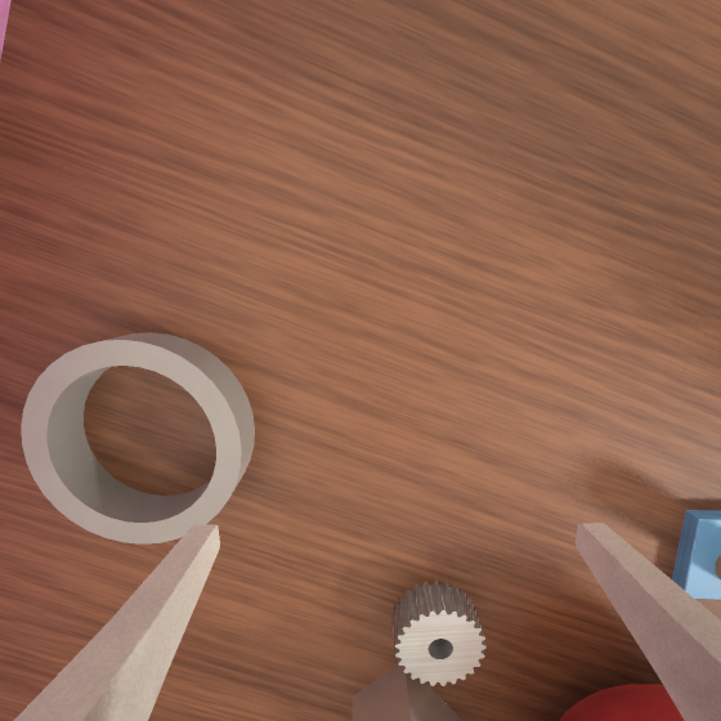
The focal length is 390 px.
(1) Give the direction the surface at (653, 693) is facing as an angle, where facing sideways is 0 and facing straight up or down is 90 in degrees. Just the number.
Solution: 36
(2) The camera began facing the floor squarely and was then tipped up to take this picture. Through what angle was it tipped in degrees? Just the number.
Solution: 12
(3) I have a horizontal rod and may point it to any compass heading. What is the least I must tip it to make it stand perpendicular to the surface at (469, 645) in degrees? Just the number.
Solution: 90
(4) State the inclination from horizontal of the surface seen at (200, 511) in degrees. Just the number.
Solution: 1
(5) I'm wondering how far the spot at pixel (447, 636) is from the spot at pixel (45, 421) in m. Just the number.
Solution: 0.221
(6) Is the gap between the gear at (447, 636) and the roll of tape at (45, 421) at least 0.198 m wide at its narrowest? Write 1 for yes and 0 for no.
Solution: 0
